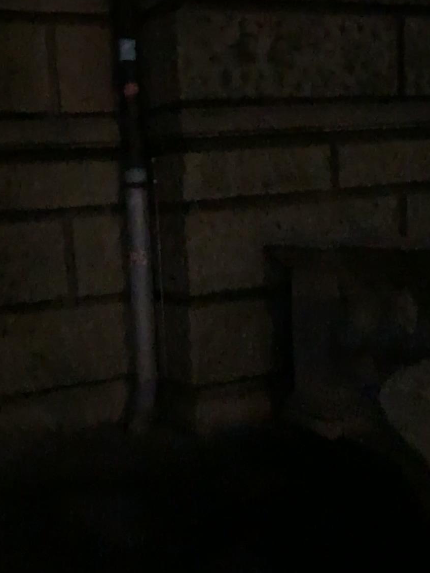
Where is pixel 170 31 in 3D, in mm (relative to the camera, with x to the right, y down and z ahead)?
(-235, -1317, 4317)

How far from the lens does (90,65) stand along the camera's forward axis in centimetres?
453

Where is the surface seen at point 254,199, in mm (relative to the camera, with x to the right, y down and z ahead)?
(215, -485, 4603)

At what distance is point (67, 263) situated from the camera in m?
4.60

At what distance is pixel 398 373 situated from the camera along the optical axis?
251cm

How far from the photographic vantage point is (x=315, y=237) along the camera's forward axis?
15.7ft

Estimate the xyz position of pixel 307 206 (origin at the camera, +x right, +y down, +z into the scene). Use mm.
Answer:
(526, -455, 4761)

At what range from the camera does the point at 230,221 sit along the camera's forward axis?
4553 millimetres

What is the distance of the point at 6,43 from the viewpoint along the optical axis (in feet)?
14.2

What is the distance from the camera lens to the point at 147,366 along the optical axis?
4.79 m

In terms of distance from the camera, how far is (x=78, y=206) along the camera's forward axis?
459cm

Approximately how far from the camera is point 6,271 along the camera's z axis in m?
4.46
